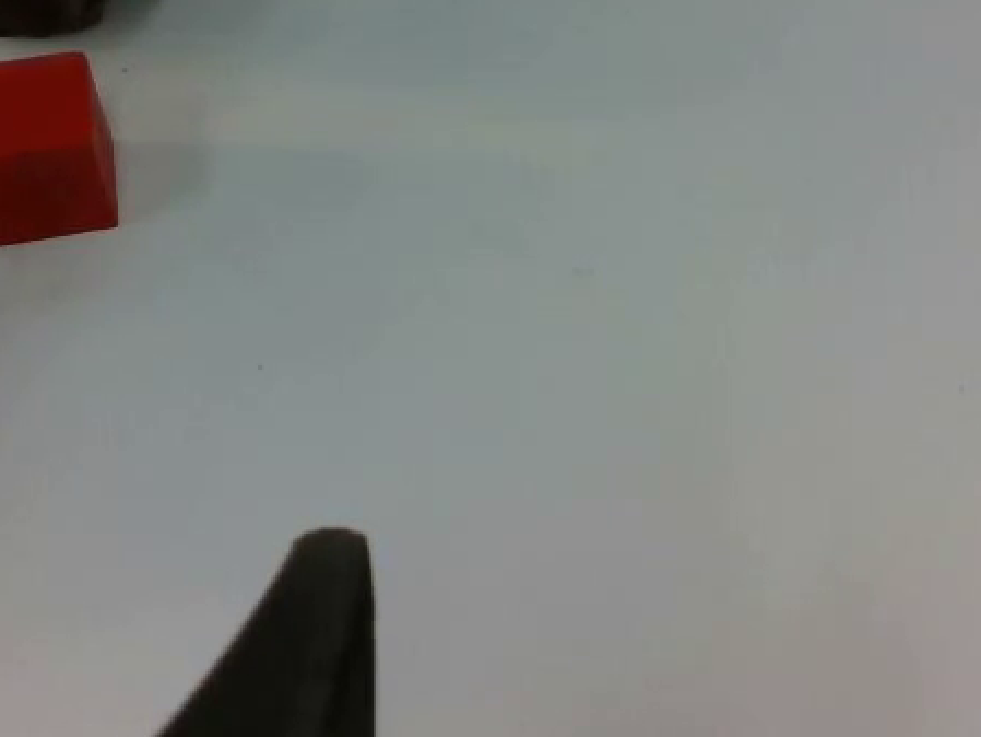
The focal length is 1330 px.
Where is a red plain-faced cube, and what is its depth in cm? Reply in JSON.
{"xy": [36, 169], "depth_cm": 47.3}
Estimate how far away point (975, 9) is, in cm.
57.7
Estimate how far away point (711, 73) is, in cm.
55.7
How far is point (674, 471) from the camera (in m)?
0.433
